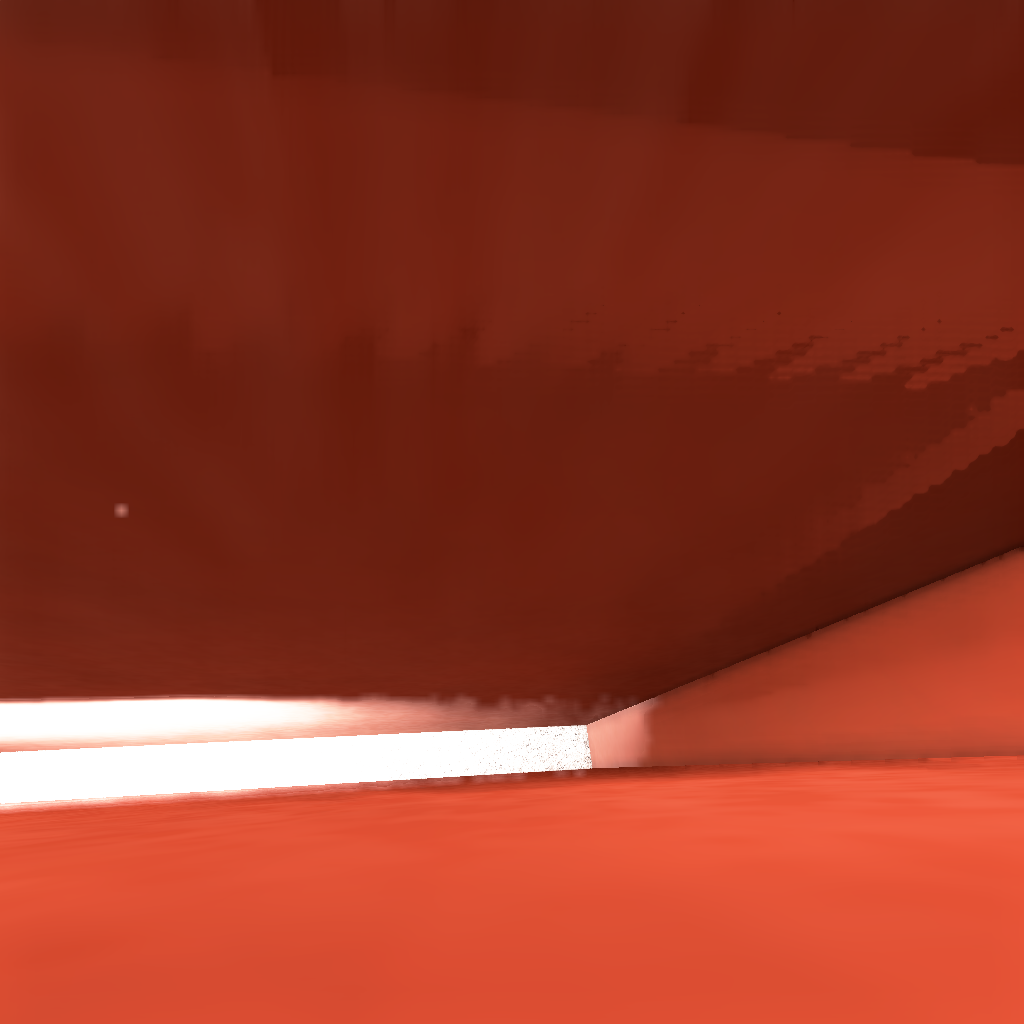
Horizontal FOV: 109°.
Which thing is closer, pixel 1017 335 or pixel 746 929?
pixel 746 929

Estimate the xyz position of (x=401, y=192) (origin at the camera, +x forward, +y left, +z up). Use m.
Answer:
(0.142, 0.043, 0.124)

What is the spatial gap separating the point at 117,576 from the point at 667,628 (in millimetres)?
737

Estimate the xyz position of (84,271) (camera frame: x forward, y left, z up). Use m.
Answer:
(0.158, 0.186, 0.105)

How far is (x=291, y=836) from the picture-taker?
0.399 feet

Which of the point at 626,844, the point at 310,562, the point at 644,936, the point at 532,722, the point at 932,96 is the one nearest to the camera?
the point at 644,936

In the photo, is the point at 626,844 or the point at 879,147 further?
the point at 879,147

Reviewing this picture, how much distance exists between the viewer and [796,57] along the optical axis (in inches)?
4.68

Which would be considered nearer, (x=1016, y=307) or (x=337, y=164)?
(x=337, y=164)

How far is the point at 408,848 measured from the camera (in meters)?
0.09

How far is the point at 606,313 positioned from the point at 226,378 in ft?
0.69

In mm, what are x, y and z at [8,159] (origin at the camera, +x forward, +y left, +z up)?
(129, 179, 125)

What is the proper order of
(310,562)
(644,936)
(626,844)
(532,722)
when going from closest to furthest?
(644,936) → (626,844) → (310,562) → (532,722)

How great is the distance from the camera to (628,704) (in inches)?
55.81

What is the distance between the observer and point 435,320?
18.2 cm

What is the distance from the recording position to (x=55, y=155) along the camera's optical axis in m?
0.13

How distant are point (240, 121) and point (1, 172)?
0.09 m

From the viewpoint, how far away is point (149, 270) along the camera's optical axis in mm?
159

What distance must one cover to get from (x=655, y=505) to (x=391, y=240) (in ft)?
0.88

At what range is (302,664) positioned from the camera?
0.70 meters

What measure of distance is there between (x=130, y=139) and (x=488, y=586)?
0.40 metres

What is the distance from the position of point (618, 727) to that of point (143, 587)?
67.71 inches

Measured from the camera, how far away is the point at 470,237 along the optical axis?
0.507 feet
